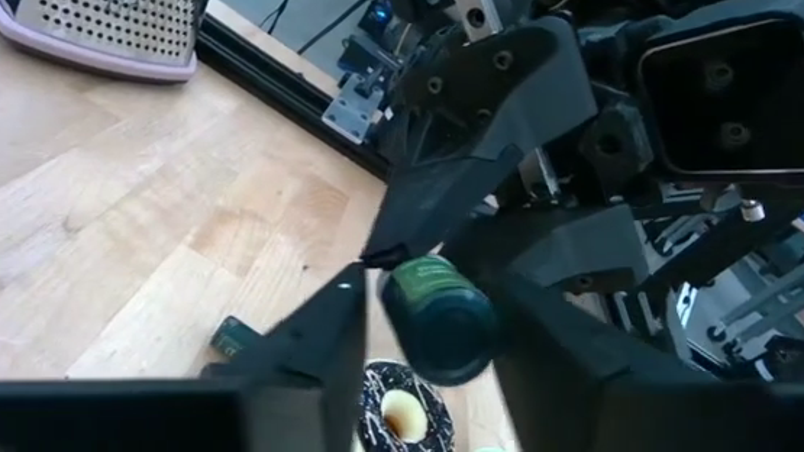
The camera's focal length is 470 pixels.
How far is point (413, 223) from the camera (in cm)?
11.2
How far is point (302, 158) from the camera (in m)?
0.46
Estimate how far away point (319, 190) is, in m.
0.44
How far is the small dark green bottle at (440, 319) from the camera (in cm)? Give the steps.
Real size ≈ 1.8 cm
Endpoints: (398, 337), (489, 299)
Apparent size = √((489 − 398)² + (337 − 299)²) = 99 px
Depth = focal length × real size ÷ apparent size = 470 × 1.8 ÷ 99 = 8.5 cm
